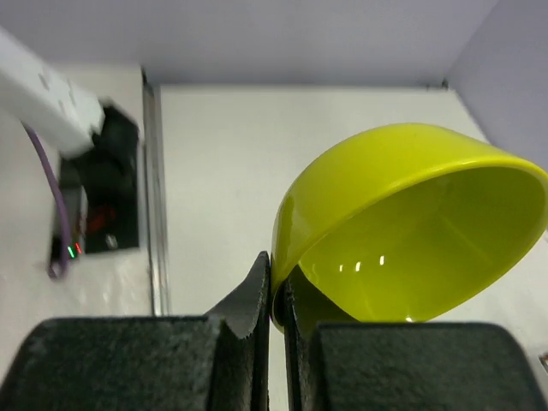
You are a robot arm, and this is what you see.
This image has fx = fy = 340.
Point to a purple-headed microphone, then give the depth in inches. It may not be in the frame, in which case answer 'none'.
none
